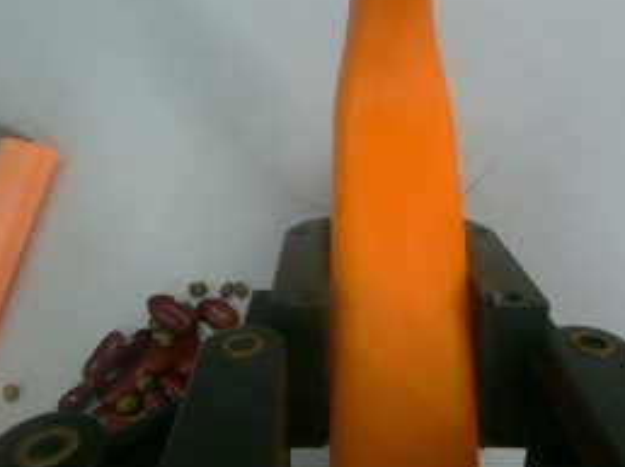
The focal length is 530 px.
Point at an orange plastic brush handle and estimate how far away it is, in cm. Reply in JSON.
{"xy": [405, 434], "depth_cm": 7.6}
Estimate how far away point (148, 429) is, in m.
0.066
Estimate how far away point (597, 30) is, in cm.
20.2
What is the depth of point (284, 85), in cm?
19.1
